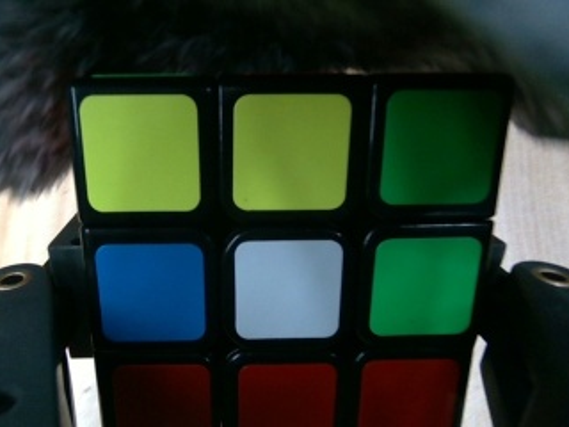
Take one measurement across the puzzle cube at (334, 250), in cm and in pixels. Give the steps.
True span ≈ 6.8 cm
Endpoints: (84, 250), (486, 250)
Span in pixels = 486 − 84 = 402 px
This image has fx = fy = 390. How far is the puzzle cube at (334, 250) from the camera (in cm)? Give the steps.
Depth = focal length × true span / span in pixels = 390 × 6.8 / 402 = 6.6 cm
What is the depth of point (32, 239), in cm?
18.2
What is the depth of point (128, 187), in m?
0.063
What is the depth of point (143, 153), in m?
0.062
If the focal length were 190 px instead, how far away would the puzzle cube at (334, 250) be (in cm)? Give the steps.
Depth = focal length × true span / span in pixels = 190 × 6.8 / 402 = 3.2 cm
